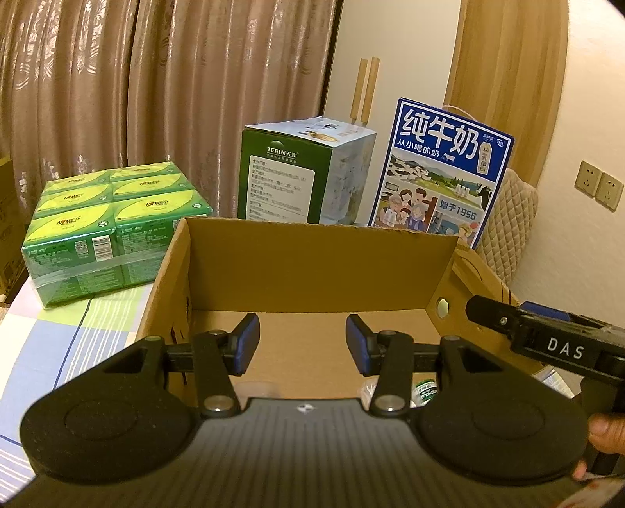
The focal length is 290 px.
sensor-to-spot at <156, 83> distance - 97.2 cm.
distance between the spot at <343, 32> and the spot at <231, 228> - 112.7 cm.
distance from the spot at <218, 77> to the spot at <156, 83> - 27.1 cm.
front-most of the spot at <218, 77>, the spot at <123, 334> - The spot at <123, 334>.
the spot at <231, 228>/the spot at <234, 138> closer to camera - The spot at <231, 228>.
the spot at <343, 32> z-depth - 95.5 cm.
